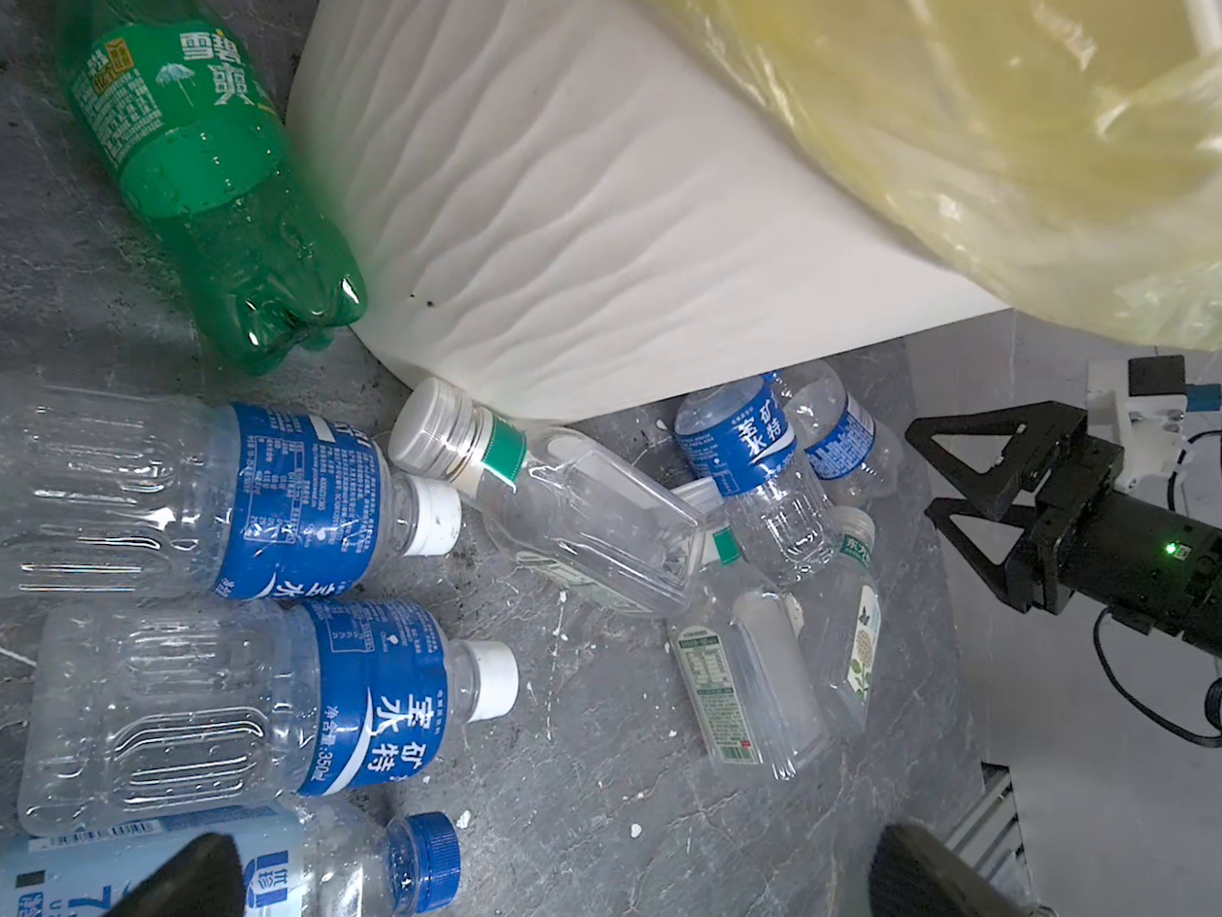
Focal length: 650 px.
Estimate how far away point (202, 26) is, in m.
0.218
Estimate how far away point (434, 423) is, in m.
0.269
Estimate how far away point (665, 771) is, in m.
0.386
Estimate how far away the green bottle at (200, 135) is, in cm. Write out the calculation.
Actual span: about 5.7 cm
Edge pixels: (116, 180), (268, 100)
Span in the image = sqrt((268 - 116)^2 + (180 - 100)^2) = 172 px
Depth = focal length * actual span / span in the image = 650 * 5.7 / 172 = 21.5 cm
